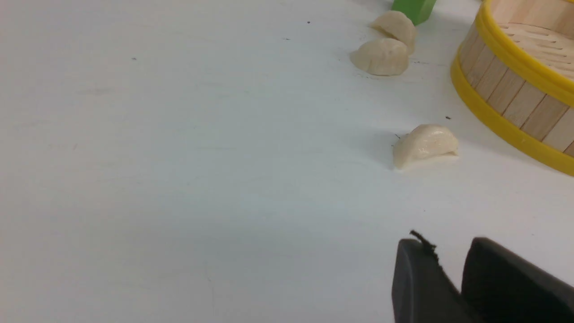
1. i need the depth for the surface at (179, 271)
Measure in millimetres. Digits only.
214
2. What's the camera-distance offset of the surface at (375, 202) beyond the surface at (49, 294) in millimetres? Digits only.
78
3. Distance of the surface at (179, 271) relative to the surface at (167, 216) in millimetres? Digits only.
37
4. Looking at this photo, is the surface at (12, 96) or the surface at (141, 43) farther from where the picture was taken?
surface at (141, 43)
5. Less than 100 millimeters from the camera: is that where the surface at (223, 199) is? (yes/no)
no
